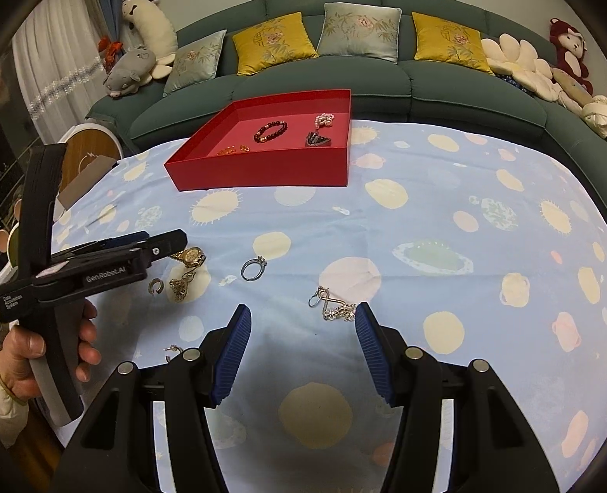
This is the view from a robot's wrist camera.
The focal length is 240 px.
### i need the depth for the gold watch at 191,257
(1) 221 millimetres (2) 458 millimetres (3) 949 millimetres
(1)

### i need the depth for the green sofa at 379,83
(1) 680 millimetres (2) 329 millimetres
(1)

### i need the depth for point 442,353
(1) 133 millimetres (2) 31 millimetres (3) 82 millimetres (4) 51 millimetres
(1)

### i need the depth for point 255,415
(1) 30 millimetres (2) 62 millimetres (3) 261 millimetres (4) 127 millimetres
(4)

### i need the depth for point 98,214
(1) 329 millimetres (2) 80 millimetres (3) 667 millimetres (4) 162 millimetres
(1)

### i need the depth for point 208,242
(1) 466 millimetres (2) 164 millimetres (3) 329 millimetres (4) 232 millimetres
(4)

